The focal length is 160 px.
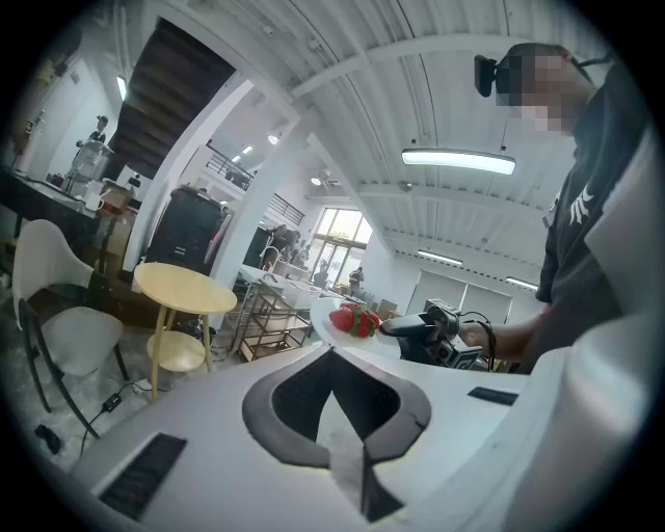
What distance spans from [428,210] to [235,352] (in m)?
3.525

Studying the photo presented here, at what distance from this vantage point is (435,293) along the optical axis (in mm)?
4693

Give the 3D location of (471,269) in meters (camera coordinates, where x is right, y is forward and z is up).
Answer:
(4.418, 4.046, -0.112)

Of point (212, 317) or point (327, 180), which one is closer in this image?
point (212, 317)

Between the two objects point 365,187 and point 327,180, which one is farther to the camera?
point 327,180

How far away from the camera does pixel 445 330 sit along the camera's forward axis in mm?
228

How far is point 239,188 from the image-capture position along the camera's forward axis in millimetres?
5349

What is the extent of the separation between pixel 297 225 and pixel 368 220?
183.30 inches

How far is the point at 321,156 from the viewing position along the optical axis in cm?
199.6

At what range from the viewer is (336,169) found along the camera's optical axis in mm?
2194

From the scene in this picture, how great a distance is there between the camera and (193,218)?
1.204m

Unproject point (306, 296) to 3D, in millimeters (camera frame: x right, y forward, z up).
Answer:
(-241, 1414, -281)

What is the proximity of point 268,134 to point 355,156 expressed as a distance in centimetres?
526.4

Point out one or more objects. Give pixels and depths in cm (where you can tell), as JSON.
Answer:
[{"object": "plate", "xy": [325, 331], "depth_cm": 19.3}, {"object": "table", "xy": [184, 288]}]

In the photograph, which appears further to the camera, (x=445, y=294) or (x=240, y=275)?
(x=445, y=294)

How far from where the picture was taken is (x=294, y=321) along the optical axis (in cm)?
163.1

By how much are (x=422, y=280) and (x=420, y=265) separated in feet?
1.697

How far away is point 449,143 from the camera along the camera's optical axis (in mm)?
1210
